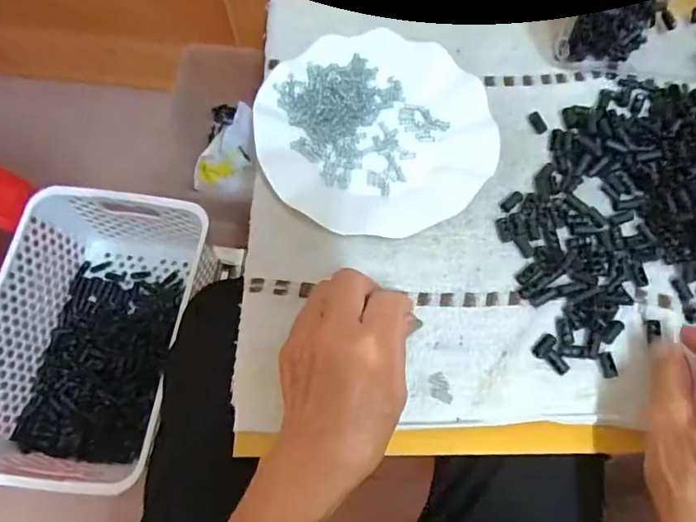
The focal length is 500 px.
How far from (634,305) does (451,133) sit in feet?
0.636

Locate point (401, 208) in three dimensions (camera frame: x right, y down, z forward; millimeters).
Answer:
(42, -41, 382)

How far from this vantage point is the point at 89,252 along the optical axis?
2.249ft

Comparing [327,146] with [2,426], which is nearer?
[327,146]

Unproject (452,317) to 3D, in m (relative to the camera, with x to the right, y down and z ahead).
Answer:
(0.077, 0.041, 0.358)

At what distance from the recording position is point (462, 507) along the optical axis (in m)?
0.381

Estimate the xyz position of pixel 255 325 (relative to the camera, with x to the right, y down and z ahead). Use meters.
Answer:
(-0.065, 0.046, 0.359)

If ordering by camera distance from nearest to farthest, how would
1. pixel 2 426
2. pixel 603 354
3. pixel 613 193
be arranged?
pixel 603 354
pixel 613 193
pixel 2 426

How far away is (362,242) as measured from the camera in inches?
14.76

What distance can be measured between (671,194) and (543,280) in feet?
0.419

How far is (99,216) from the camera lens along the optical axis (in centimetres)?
64.0

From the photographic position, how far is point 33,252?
0.603m

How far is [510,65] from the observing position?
0.442 m

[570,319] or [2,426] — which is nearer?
[570,319]

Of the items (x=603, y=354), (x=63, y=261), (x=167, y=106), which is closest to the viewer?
(x=603, y=354)

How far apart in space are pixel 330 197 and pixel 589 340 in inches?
8.54

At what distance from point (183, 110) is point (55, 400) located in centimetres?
55.2

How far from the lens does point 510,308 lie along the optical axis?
35.9cm

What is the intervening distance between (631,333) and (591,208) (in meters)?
0.101

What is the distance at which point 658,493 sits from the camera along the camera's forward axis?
0.269m

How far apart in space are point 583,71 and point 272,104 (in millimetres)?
277

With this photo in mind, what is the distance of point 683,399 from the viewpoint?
0.925 ft
